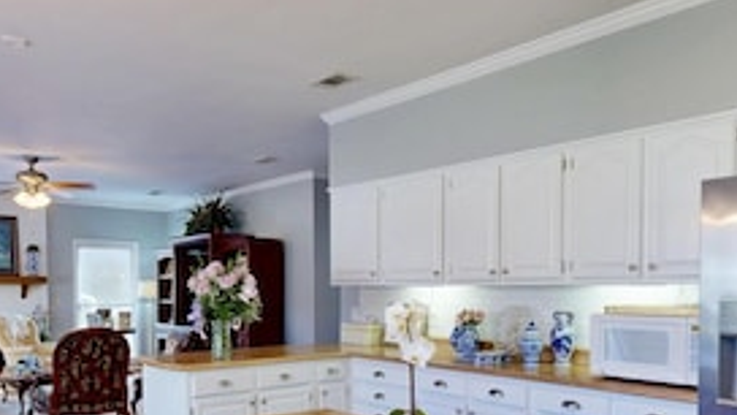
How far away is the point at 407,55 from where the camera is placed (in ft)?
13.2

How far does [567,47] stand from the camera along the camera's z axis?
3.84 meters

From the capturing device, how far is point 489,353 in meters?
3.98

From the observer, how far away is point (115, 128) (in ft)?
18.1

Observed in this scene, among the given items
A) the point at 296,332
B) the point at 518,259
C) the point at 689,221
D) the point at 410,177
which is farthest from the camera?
the point at 296,332

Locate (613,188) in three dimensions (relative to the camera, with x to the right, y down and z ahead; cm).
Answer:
(123, -6, 353)

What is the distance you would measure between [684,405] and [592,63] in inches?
72.3

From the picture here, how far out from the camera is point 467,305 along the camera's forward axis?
461cm

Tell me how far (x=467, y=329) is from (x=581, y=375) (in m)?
0.83

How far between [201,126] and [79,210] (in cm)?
539

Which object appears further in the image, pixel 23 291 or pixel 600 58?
pixel 23 291

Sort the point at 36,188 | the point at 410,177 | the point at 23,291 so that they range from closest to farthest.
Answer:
the point at 410,177, the point at 36,188, the point at 23,291

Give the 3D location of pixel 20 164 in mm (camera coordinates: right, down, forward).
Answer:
(-3764, -432, 6935)

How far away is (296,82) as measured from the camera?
14.6ft

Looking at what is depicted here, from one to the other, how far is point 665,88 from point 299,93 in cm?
230

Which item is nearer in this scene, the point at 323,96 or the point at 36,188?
the point at 323,96

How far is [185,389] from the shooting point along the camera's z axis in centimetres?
370

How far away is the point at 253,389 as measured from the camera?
394 centimetres

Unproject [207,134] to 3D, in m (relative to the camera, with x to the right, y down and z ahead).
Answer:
(-1.43, -0.59, 5.75)

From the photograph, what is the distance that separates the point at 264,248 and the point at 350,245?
2.78 m

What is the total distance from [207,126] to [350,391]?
251cm

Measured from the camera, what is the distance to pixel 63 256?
963cm

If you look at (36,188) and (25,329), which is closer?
(36,188)
